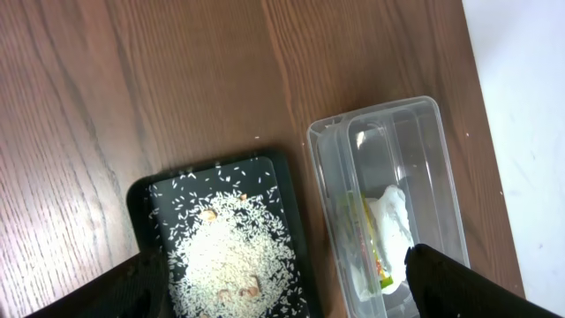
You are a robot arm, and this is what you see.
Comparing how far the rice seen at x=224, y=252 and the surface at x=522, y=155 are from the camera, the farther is the surface at x=522, y=155.
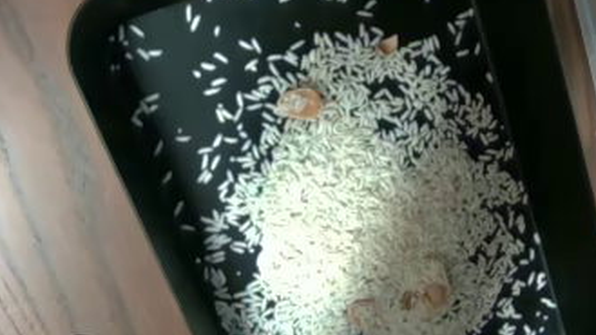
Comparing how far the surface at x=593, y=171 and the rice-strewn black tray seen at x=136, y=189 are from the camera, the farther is the surface at x=593, y=171.
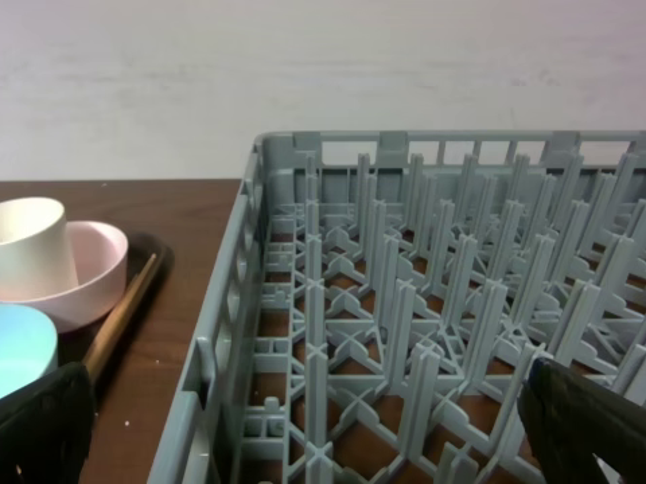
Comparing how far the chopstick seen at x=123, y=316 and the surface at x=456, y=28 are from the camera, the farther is the surface at x=456, y=28.
